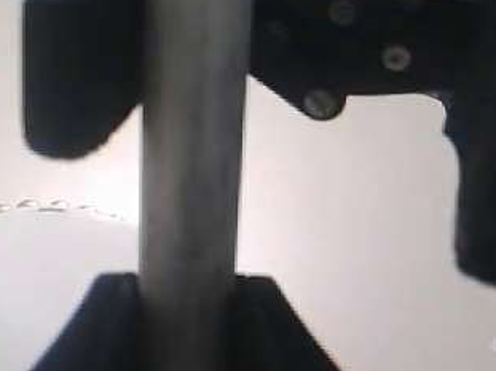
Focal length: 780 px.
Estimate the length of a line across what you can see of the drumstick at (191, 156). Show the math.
True size ≈ 1.3 cm
Edge pixels: (142, 156), (241, 158)
Size in pixels = sqrt((241 - 142)^2 + (158 - 156)^2) = 99 px
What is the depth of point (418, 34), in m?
0.163
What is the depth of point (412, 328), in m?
0.500
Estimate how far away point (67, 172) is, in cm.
51.7
